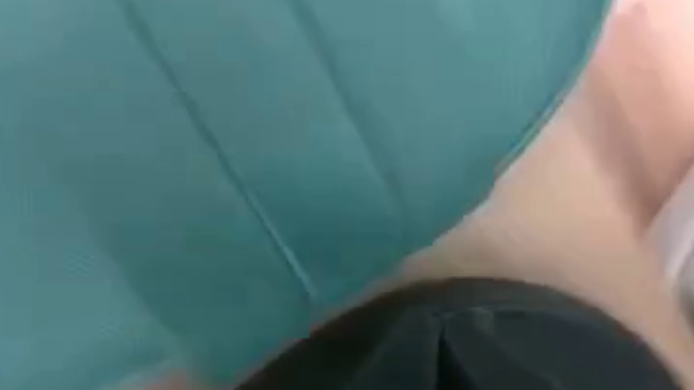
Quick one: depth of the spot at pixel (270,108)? 5.0 inches
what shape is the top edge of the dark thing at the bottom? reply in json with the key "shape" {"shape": "curved"}
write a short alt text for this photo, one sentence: a blurry close-up of a teal surface with line-like creases, next to a beige-pink area and a rounded black object.
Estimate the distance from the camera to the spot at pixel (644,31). 8.3 inches
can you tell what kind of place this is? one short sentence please no, it's too close-up and blurry to tell where this is.
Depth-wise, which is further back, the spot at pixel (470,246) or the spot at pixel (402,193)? the spot at pixel (470,246)
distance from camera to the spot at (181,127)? 4.9 inches
